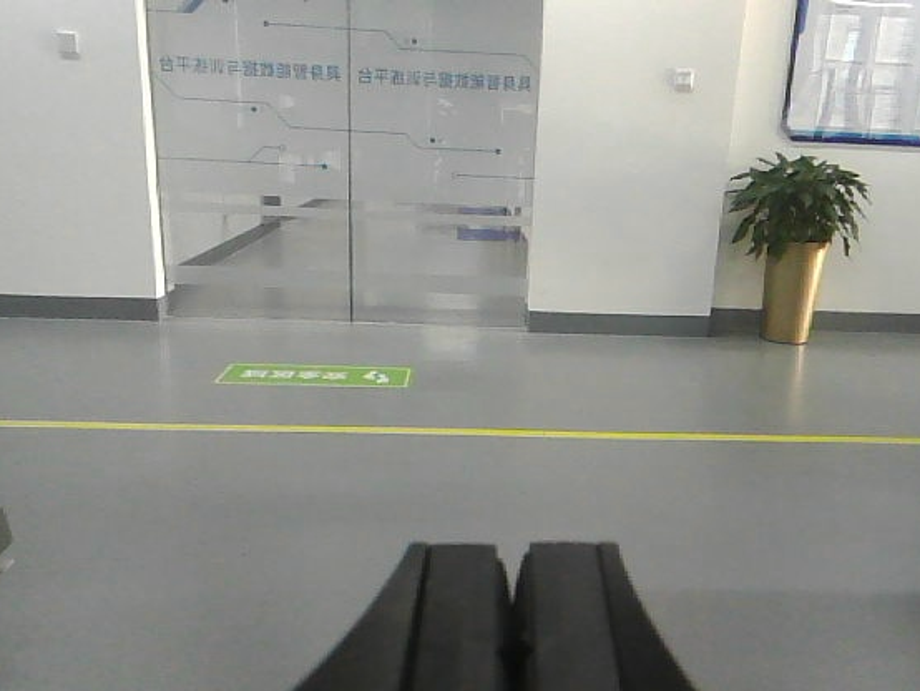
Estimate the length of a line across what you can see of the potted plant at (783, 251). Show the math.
Physical size ≈ 90.6 cm
Endpoints: (762, 336), (807, 156)
Size in the image = √((807 − 762)² + (336 − 156)²) = 186 px
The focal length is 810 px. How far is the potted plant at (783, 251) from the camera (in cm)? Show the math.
Depth = focal length × physical size ÷ size in the image = 810 × 90.6 ÷ 186 = 394.5 cm
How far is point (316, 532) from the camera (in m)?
2.020
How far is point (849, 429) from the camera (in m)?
2.902
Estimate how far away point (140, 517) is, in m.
2.059
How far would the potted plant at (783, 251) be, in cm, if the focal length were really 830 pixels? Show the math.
Depth = focal length × physical size ÷ size in the image = 830 × 90.6 ÷ 186 = 404.3 cm
